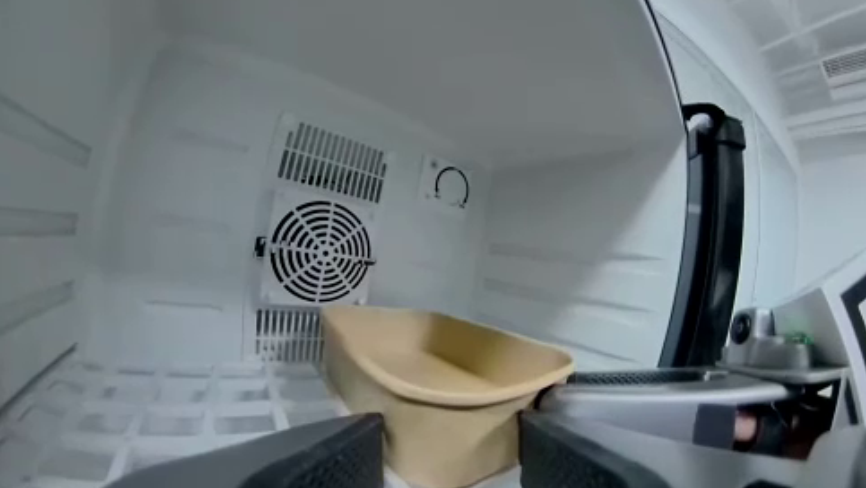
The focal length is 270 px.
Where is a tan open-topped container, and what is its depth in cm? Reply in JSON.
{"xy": [450, 409], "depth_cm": 8.3}
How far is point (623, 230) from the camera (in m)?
0.20
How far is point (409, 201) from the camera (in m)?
0.25
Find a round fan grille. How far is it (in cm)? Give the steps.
Pixel: (320, 253)
Edge pixels: (271, 252), (370, 252)
Apparent span = 370 − 271 = 99 px
Physical span ≈ 7.8 cm
Depth = focal length × physical span ÷ apparent span = 270 × 7.8 ÷ 99 = 21.3 cm
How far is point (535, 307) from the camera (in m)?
0.25
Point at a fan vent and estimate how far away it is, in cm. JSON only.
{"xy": [320, 158], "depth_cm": 19.2}
